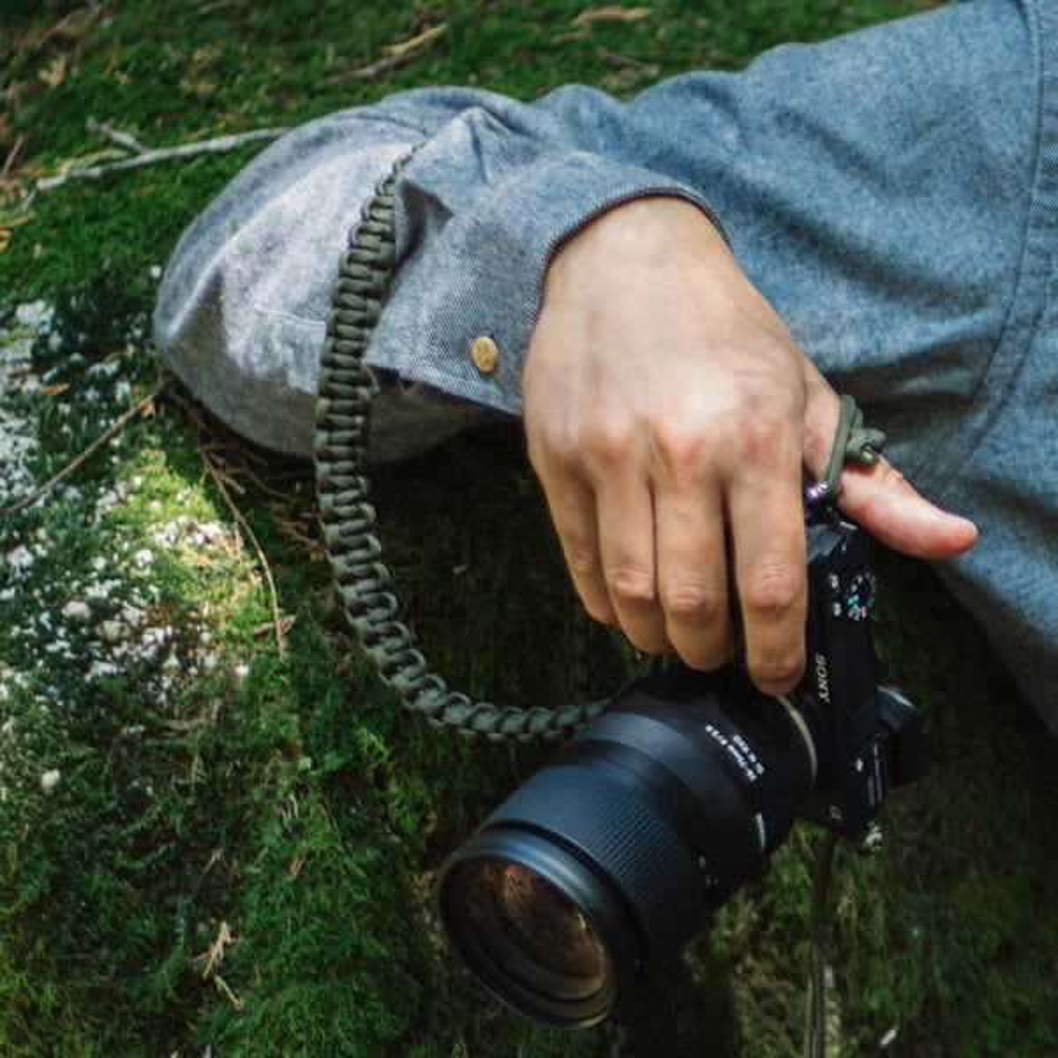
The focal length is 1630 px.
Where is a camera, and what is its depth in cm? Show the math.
Position in the image: (678, 806)
Edge pixels: (476, 976), (875, 591)
Apparent size = sqrt((875 - 476)^2 + (976 - 591)^2) = 554 px
Physical size: about 16.8 cm
Distance = focal length * physical size / apparent size = 1630 * 16.8 / 554 = 49.4 cm
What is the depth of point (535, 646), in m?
0.62
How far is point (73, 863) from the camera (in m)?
0.56
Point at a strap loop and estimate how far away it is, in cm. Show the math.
Position in the image: (847, 452)
Edge pixels: (819, 503), (863, 413)
Apparent size = sqrt((863 - 819)^2 + (503 - 413)^2) = 100 px
Physical size: about 3.1 cm
Distance = focal length * physical size / apparent size = 1630 * 3.1 / 100 = 50.5 cm
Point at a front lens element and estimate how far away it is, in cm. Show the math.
Position in the image: (531, 930)
Edge pixels: (464, 866), (596, 991)
Apparent size = sqrt((596 - 464)^2 + (991 - 866)^2) = 182 px
Physical size: about 5.6 cm
Distance = focal length * physical size / apparent size = 1630 * 5.6 / 182 = 50.2 cm
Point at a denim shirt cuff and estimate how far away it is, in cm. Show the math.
Position in the image: (489, 251)
Edge pixels: (404, 378), (556, 149)
Apparent size = sqrt((556 - 404)^2 + (378 - 149)^2) = 275 px
Physical size: about 8.8 cm
Distance = focal length * physical size / apparent size = 1630 * 8.8 / 275 = 52.2 cm
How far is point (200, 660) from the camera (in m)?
0.59
